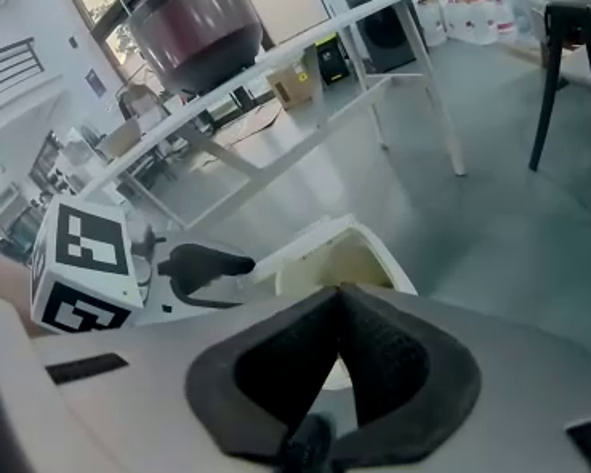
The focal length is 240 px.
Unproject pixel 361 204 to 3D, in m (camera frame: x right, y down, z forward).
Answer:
(0.319, -0.150, 1.157)

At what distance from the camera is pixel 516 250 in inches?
23.76

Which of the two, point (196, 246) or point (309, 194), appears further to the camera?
point (309, 194)

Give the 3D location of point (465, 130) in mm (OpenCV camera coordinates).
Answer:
(914, -535, 1017)

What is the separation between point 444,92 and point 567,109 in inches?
35.02

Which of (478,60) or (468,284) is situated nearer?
(468,284)

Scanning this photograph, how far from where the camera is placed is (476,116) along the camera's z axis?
1.019 m

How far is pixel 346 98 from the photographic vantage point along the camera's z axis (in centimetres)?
235.5

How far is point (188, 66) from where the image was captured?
35.6 cm

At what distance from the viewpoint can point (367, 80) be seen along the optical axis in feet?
3.052

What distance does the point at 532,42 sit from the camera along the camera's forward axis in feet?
3.761

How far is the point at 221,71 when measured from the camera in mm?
396

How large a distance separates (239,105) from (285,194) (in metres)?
3.655

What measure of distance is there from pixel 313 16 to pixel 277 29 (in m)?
0.637

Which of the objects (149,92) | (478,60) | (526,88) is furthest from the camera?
(149,92)

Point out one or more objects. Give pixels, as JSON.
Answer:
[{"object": "bin", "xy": [322, 252]}]

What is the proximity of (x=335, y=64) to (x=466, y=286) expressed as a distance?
126.75 inches

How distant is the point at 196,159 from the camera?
13.302 feet
